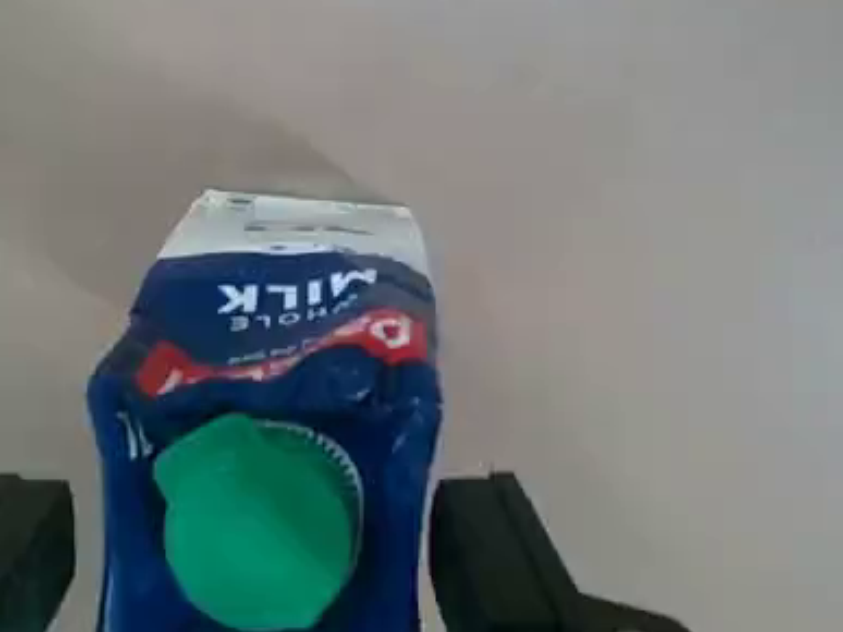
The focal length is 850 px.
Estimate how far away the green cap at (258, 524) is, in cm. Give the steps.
Actual size ~ 3.3 cm
Endpoints: (258, 421), (258, 630)
Apparent size = 630 - 421 = 209 px
Depth = focal length * actual size / apparent size = 850 * 3.3 / 209 = 13.4 cm
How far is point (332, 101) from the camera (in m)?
0.306
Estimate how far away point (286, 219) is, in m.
0.264
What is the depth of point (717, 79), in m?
0.299
